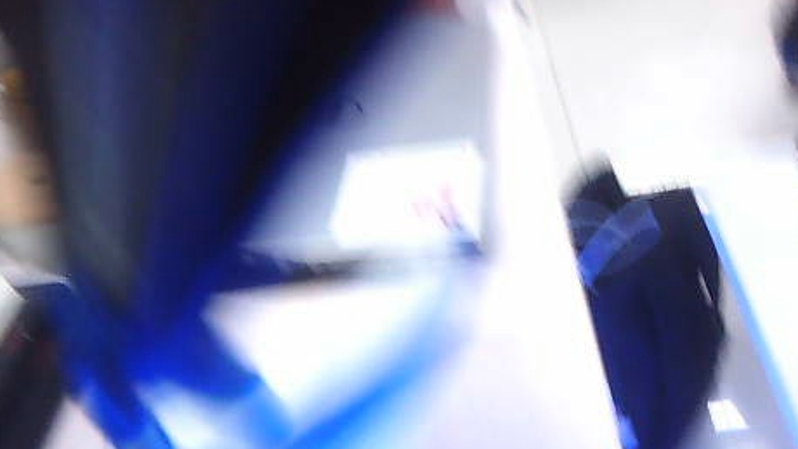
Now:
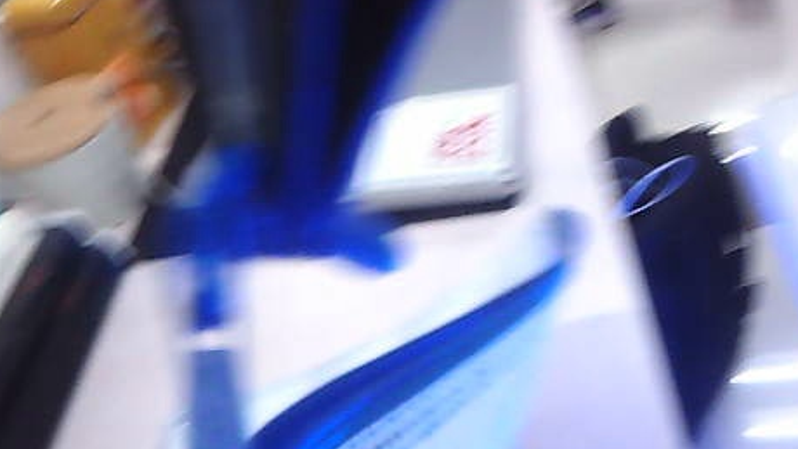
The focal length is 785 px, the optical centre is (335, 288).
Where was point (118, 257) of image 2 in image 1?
hidden
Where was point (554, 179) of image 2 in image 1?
[519, 239]
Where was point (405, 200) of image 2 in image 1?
[377, 258]
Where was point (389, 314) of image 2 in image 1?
[362, 371]
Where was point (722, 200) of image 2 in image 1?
[688, 248]
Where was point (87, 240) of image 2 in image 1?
hidden
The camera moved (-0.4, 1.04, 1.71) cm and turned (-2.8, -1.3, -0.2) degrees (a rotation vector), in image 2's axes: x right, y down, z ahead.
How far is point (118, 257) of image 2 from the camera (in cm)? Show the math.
In image 1: hidden, so can't triangulate
Depth ≈ 52.1 cm
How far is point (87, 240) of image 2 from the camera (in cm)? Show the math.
In image 1: hidden, so can't triangulate
Depth ≈ 50.3 cm
